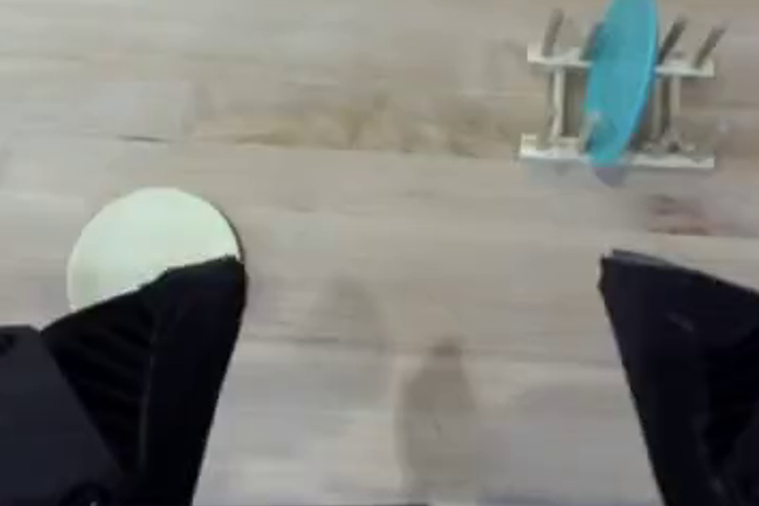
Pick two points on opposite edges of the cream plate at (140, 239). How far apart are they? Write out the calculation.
Physical size: about 10.8 cm
Edge pixels: (68, 262), (222, 214)
Size in pixels = sqrt((222 - 68)^2 + (262 - 214)^2) = 161 px
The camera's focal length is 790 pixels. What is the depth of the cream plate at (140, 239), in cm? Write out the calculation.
Depth = focal length * physical size / size in pixels = 790 * 10.8 / 161 = 53.0 cm
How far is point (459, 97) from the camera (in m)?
0.548
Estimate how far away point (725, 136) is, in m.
0.533
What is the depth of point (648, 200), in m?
0.523
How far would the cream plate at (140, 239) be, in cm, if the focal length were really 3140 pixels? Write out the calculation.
Depth = focal length * physical size / size in pixels = 3140 * 10.8 / 161 = 210.6 cm
